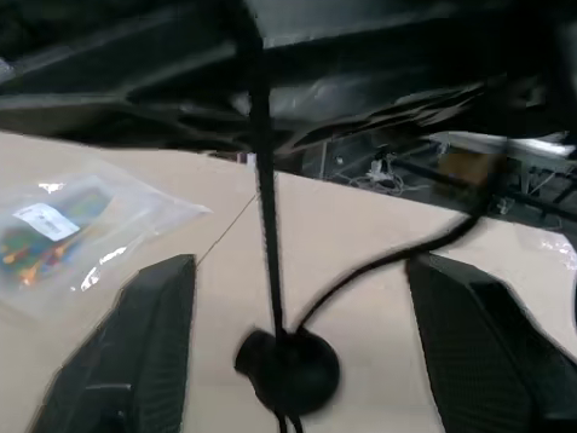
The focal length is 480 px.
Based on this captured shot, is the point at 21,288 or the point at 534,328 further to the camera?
the point at 21,288

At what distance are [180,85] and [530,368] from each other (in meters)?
0.061

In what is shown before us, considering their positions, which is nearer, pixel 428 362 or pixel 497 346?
pixel 497 346

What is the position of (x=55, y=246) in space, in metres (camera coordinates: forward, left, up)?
(0.363, 0.185, -0.023)

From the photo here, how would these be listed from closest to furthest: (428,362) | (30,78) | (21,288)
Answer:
1. (30,78)
2. (428,362)
3. (21,288)

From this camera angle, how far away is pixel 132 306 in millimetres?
73

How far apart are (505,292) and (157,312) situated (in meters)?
0.055

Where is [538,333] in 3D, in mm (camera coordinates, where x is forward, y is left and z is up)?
(70, -36, -17)

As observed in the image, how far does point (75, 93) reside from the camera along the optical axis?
0.213ft

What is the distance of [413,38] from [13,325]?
1.010 ft

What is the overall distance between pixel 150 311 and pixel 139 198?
42.0 centimetres

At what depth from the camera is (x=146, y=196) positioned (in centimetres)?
47.8

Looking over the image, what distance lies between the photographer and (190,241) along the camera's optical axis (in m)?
0.424

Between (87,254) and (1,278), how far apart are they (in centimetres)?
6.6

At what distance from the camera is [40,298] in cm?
31.5

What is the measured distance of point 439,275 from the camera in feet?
0.298

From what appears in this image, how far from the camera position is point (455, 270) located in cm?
9.1

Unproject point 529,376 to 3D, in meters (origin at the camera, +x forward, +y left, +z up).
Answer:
(0.064, -0.032, -0.021)

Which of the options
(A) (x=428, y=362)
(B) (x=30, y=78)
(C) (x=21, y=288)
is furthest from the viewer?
(C) (x=21, y=288)

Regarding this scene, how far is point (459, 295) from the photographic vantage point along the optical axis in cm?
8.1

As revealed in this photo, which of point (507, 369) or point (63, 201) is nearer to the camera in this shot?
point (507, 369)

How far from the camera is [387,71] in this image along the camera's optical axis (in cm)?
7.3
